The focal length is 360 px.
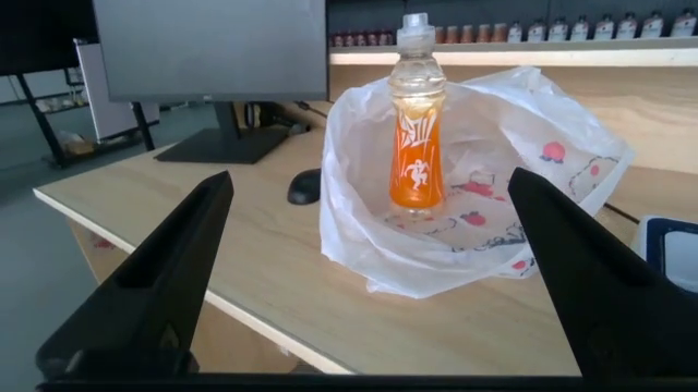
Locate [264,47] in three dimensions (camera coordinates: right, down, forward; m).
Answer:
(-0.155, -0.279, 0.672)

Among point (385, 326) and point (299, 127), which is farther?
point (299, 127)

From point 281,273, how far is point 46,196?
0.521 metres

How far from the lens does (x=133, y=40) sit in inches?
28.91

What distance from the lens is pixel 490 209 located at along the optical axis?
0.474 meters

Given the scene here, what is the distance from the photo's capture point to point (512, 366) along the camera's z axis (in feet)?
0.900

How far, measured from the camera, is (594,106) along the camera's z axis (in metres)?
0.553

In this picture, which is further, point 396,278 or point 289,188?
point 289,188

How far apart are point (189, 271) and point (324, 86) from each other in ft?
2.008

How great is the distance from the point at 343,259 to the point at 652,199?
1.375 feet

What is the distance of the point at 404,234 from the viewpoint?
39.8 cm

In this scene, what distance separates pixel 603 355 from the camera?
77 millimetres

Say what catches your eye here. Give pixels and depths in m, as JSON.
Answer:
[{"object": "bag", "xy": [360, 218], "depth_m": 0.376}, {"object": "bottle", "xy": [418, 130], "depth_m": 0.412}]

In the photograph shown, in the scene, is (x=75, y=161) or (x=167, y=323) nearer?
(x=167, y=323)

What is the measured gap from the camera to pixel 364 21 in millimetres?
2257

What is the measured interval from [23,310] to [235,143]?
1519 millimetres

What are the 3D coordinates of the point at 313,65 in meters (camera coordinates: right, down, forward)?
(-0.061, -0.238, 0.654)

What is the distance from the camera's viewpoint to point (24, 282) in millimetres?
1725
